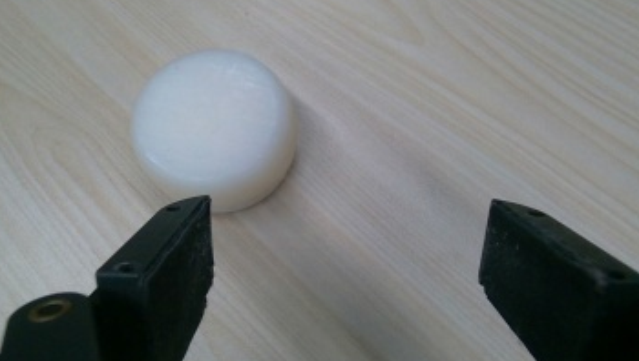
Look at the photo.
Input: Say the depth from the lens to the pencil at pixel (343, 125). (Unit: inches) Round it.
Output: I don't see a pencil.
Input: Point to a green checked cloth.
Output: I'd need a view that shows the green checked cloth, and this one doesn't.
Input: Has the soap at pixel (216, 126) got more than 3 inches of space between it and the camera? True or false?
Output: true
